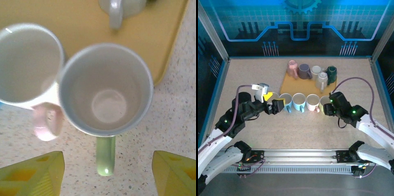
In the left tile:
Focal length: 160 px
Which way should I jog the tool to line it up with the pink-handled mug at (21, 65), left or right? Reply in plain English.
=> Horizontally, the pink-handled mug at (21, 65) is offset from the gripper to the left.
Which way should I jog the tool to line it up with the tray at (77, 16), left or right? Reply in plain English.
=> Horizontally, the tray at (77, 16) is offset from the gripper to the left.
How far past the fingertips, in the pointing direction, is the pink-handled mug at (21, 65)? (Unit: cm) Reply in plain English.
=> Projected onto the approach axis, the distance from the fingertips to the pink-handled mug at (21, 65) comes to 12.5 centimetres.
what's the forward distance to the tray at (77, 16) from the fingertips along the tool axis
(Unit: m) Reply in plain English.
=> The gripper's remaining advance to be level with the tray at (77, 16) is 0.236 metres.
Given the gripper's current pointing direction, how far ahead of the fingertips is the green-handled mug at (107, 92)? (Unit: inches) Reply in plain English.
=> The fingertips would come level with the green-handled mug at (107, 92) after a forward move of 6.0 inches.
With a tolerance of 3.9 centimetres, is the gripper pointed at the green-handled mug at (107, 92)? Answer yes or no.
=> yes
